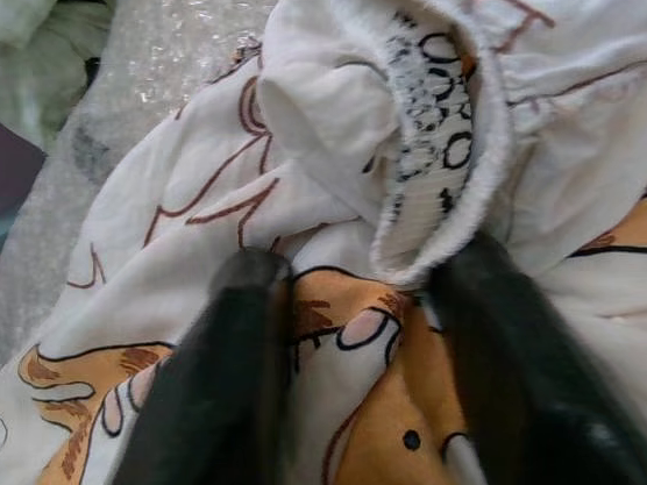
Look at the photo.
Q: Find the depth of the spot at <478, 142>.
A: Somewhere near 7.8 cm.
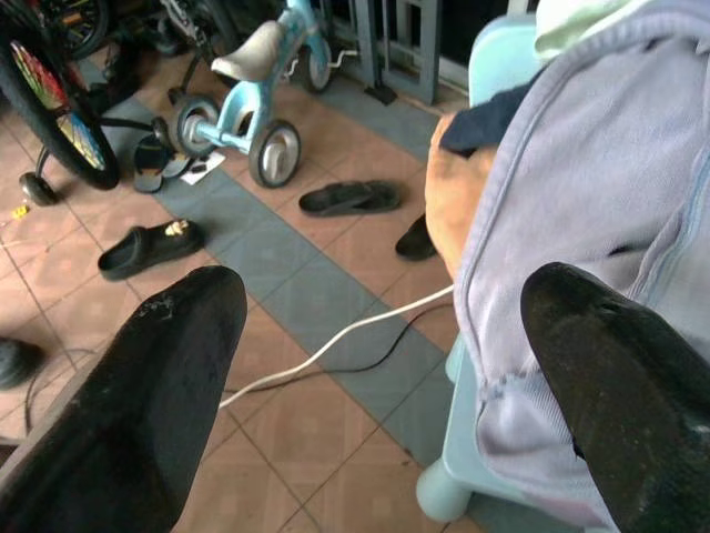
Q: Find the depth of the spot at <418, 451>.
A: Somewhere near 80.1 cm.
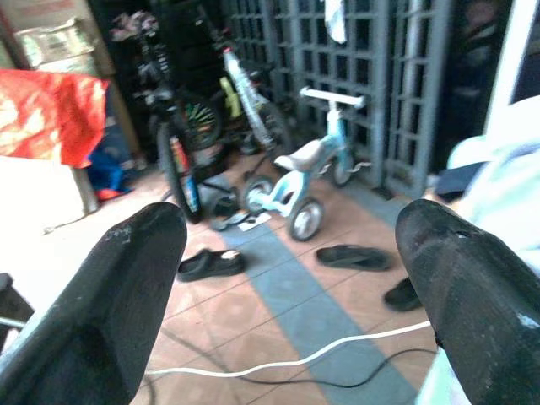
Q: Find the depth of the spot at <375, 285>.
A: Somewhere near 106.5 cm.
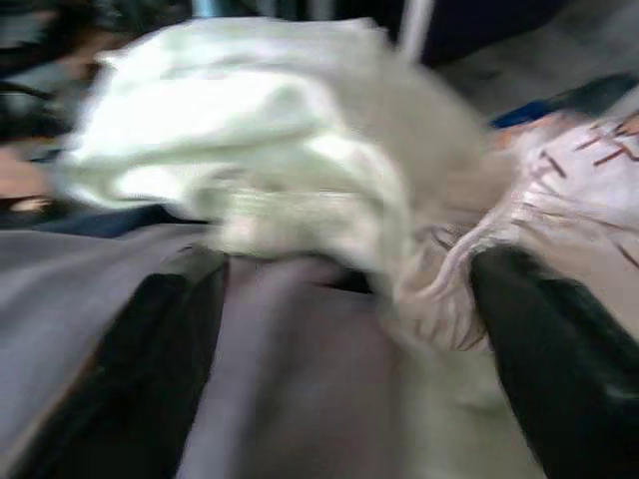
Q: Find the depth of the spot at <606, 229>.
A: Somewhere near 11.5 cm.
